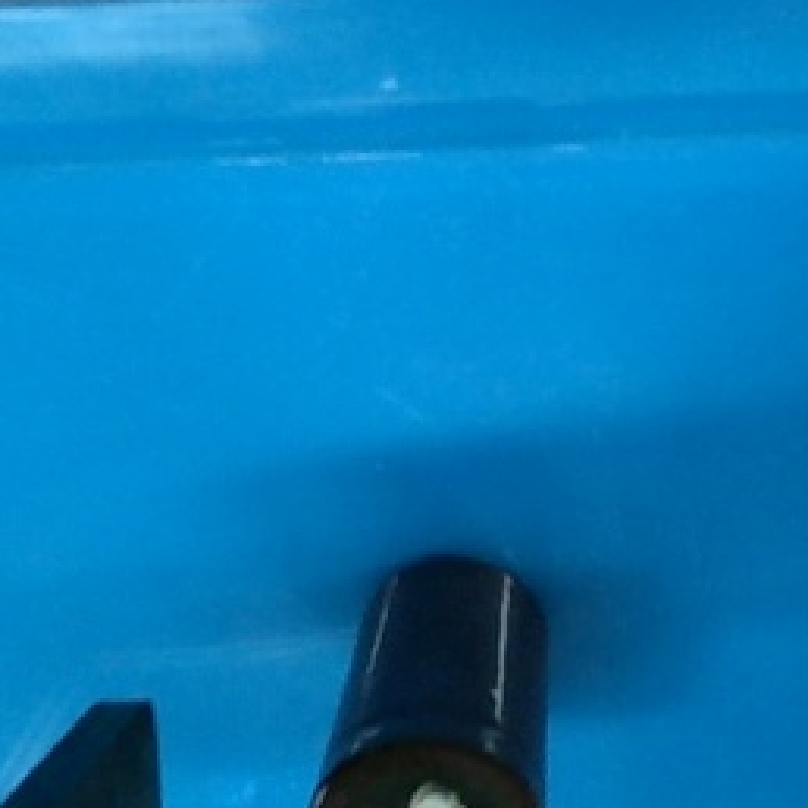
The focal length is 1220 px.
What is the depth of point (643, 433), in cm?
18.4
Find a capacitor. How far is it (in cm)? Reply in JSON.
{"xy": [433, 746], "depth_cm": 14.8}
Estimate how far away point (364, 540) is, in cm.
18.9
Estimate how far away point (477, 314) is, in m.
0.177
